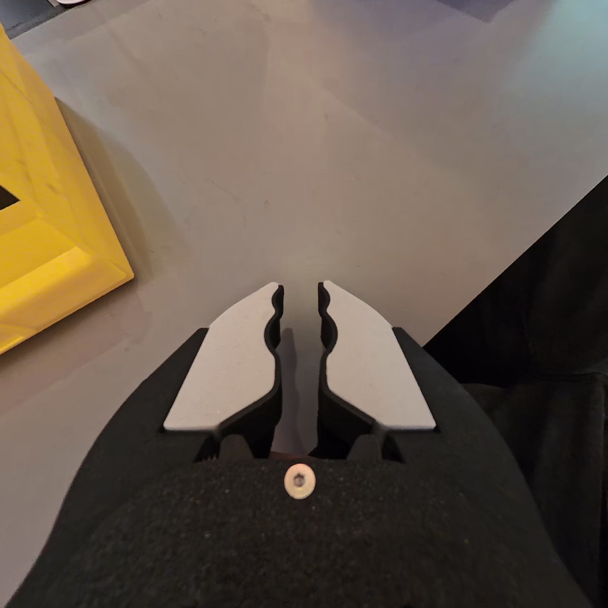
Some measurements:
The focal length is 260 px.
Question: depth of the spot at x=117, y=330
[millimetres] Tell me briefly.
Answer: The depth at the spot at x=117, y=330 is 180 millimeters.

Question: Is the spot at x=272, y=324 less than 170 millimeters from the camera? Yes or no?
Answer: yes

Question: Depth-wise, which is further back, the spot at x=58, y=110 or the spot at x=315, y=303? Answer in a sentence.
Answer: Of the spot at x=58, y=110 and the spot at x=315, y=303, the more remote from the camera is the spot at x=58, y=110.

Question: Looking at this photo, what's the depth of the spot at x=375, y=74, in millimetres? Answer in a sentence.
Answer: The camera sees the spot at x=375, y=74 at a depth of 242 millimeters.

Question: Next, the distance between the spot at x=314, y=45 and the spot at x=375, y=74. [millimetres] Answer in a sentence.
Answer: The direct distance between the spot at x=314, y=45 and the spot at x=375, y=74 works out to 78 millimeters.

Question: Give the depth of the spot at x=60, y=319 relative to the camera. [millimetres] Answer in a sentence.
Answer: Along the camera's viewing axis, the spot at x=60, y=319 is 185 millimeters out.

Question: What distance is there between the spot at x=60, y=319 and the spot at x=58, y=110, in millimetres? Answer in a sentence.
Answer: In the real scene, the spot at x=60, y=319 and the spot at x=58, y=110 are separated by 226 millimeters, point to point.

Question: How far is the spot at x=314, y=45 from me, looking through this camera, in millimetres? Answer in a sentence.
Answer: Measured from the camera, the spot at x=314, y=45 is 264 millimeters away.

